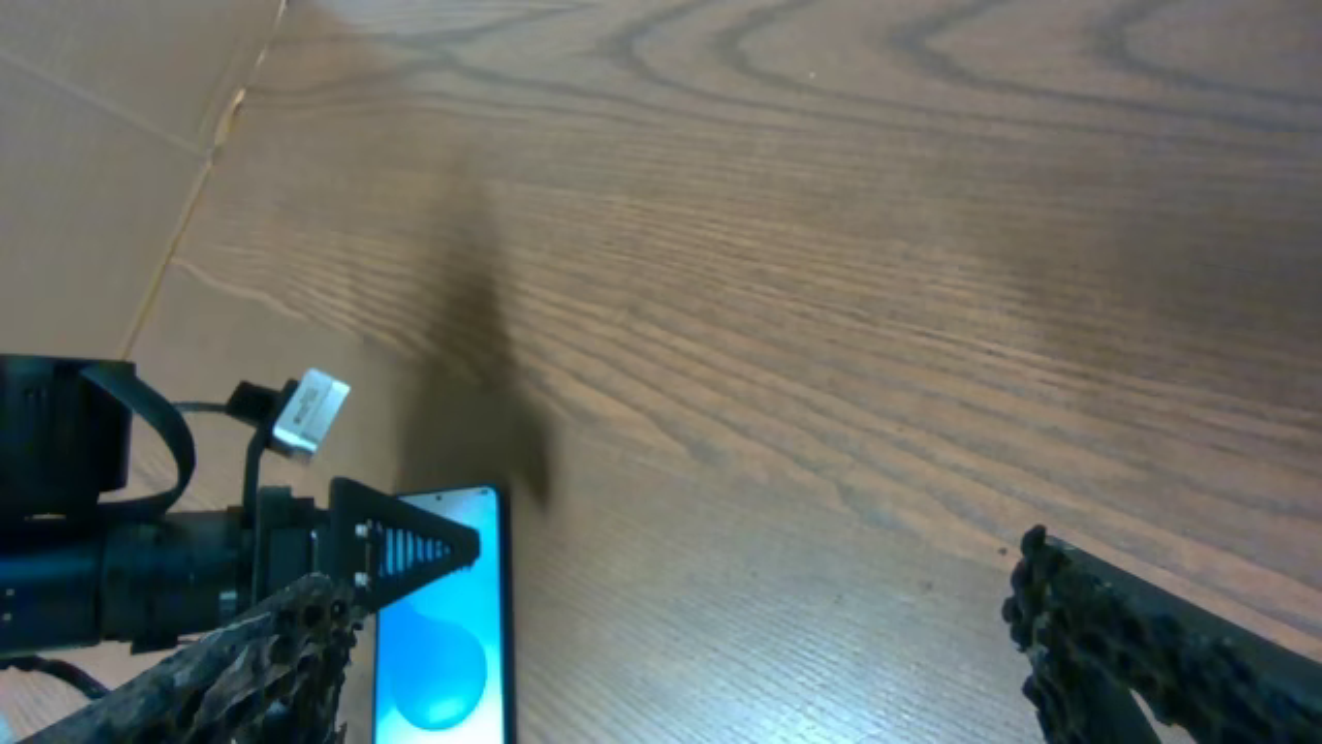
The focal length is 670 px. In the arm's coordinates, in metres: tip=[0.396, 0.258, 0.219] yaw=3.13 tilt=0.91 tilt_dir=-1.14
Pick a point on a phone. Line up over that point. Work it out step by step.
Phone: at (447, 627)
Where the gripper would land: (912, 625)
Gap right in the image ≈ -0.249 m
Gap up in the image ≈ -0.004 m
Image right, in the arm's axes = (cos(yaw), sin(yaw)) = (cos(3.13), sin(3.13)) = (-1.000, 0.012)
Image up, in the arm's axes = (-sin(yaw), cos(yaw)) = (-0.012, -1.000)
Move = gap right * image right + gap up * image up = -0.249 * (-1.000, 0.012) + (-0.004) * (-0.012, -1.000) = (0.249, 0.001) m
New position = tip + move = (0.396, 0.258) + (0.249, 0.001) = (0.645, 0.259) m
Length of the move = sqrt(0.249^2 + 0.001^2) = 0.249 m
Already lined up (within 0.02 m)? 0.249 >= 0.02, so no
